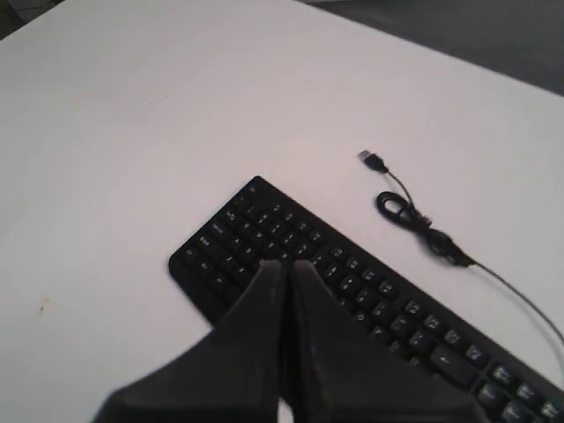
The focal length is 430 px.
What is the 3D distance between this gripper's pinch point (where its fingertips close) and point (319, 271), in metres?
0.305

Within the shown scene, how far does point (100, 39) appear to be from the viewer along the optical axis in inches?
29.79

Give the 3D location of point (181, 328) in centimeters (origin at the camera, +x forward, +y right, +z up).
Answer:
(42.9, -9.8, -13.2)

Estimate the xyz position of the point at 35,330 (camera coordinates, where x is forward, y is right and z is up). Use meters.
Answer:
(0.452, -0.253, -0.142)

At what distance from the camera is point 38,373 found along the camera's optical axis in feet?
1.397

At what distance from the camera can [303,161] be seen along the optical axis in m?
0.531

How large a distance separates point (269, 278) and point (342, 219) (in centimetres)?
37.8

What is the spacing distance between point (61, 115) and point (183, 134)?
0.689 feet

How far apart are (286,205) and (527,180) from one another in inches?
10.16

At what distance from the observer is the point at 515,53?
2.512 feet

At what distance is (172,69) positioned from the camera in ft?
2.217

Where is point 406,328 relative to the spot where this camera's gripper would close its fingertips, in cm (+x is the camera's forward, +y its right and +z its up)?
(25.5, 10.6, -8.2)

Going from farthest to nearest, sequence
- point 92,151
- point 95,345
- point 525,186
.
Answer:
point 92,151
point 525,186
point 95,345

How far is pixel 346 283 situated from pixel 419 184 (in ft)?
0.507

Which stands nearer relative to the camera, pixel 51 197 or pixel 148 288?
pixel 148 288

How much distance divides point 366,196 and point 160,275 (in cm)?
24.1

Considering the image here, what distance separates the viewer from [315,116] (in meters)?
0.573

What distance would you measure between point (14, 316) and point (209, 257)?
218 millimetres

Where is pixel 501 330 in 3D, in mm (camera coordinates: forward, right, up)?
(386, 194, -121)

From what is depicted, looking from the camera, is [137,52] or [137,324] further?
[137,52]

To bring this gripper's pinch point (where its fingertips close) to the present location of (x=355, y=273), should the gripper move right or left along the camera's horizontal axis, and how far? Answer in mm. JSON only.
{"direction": "right", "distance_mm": 69}

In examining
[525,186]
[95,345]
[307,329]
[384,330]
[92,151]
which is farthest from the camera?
[92,151]

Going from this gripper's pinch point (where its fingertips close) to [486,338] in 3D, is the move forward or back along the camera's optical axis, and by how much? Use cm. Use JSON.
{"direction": "forward", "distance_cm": 24.3}

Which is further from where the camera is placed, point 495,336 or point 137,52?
point 137,52

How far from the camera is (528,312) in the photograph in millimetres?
392

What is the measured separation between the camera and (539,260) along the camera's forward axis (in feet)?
1.366

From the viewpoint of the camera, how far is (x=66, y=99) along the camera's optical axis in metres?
0.672
